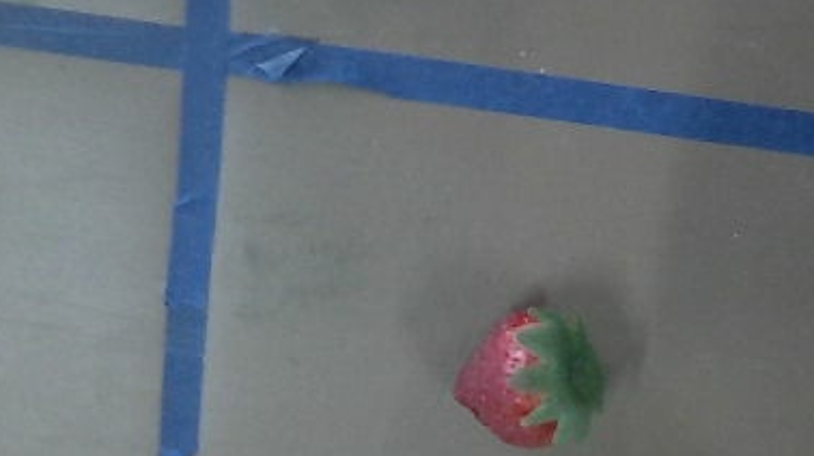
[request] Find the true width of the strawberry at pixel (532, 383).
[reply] 1.1 inches
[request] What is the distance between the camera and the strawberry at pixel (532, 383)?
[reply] 8.6 inches
